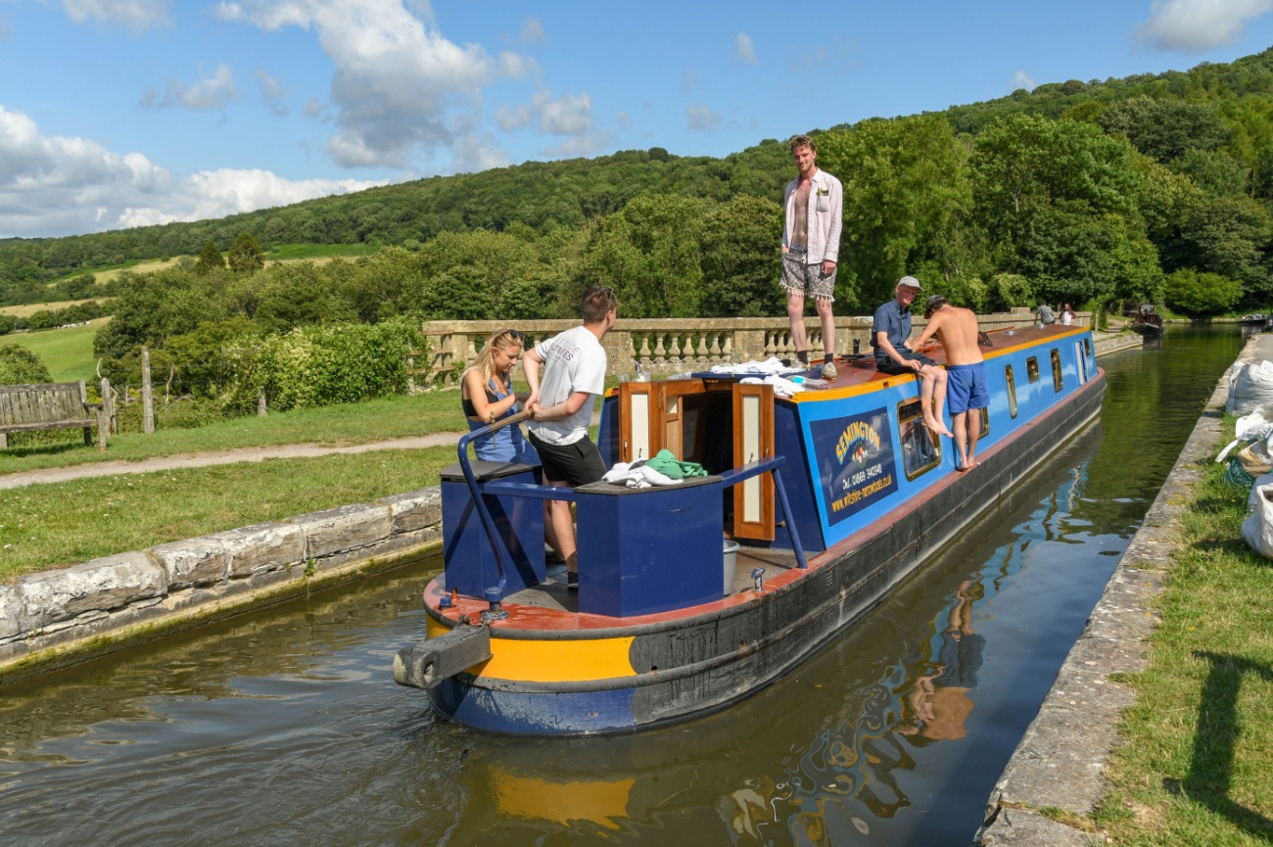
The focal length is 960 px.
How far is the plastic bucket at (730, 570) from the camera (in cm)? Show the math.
Opposite edges: (731, 539), (728, 596)
Actual size: about 33.1 cm
Apparent size = sqrt((731 - 728)^2 + (596 - 539)^2) = 57 px
Depth = focal length * actual size / apparent size = 960 * 33.1 / 57 = 557.5 cm
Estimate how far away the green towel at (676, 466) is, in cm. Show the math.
Opposite edges: (657, 453), (707, 474)
Actual size: about 30.6 cm
Apparent size = sqrt((707 - 657)^2 + (474 - 453)^2) = 54 px
Depth = focal length * actual size / apparent size = 960 * 30.6 / 54 = 544.0 cm
